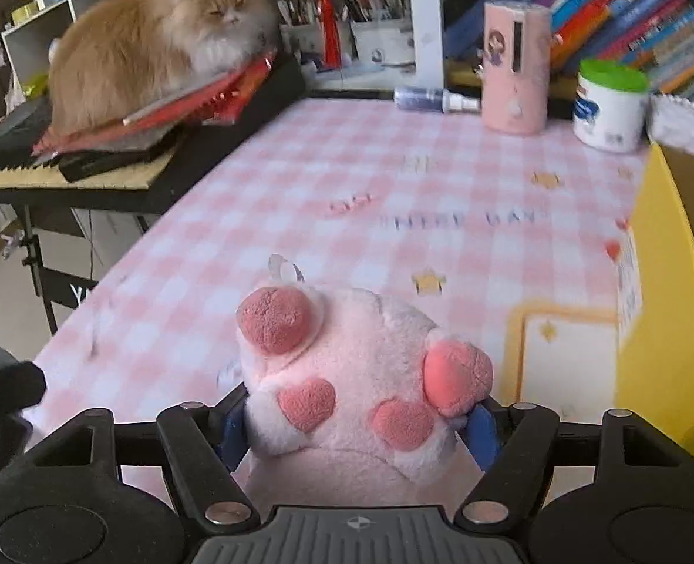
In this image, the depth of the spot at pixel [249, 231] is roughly 407 mm.
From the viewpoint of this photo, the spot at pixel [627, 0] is 441 mm away.
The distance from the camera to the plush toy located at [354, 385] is 106 mm.
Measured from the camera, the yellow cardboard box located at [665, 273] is 189 mm away.
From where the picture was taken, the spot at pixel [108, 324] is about 339 mm away.
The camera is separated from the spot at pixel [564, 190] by 405 mm.
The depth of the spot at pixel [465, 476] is 194 mm.
